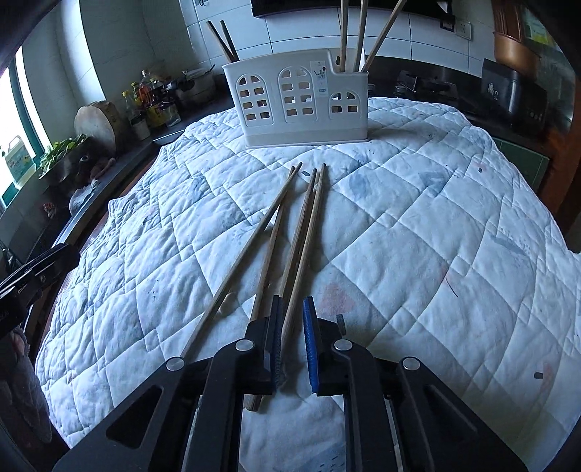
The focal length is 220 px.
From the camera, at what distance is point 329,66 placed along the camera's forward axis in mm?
205

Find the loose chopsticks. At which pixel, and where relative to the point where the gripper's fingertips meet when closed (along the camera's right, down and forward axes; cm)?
[297,241], offset (0.6, -4.1, 5.3)

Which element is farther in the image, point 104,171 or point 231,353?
point 104,171

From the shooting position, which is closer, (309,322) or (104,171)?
(309,322)

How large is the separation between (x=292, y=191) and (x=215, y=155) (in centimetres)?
18.6

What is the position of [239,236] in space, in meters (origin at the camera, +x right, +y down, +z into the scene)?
(-0.046, -0.009, 0.201)

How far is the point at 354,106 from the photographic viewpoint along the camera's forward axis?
0.25 m

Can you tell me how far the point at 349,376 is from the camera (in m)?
0.06

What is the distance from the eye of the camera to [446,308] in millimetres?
126

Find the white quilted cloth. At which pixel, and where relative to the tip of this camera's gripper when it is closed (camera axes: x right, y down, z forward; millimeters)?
(418, 225), offset (114, -56, 47)

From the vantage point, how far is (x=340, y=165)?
251 mm

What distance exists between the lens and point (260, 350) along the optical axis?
0.08 metres

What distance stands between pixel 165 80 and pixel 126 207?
102.3 centimetres

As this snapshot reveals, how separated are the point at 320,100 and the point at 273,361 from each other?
0.29 metres

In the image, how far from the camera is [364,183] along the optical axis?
0.22m

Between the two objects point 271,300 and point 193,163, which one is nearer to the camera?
point 271,300

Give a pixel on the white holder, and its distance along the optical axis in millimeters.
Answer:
[294,98], 247 millimeters

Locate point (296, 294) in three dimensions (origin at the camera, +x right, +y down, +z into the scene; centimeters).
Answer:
(0.4, 3.2, 15.1)

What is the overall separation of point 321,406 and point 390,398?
0.199ft

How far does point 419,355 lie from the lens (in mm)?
112
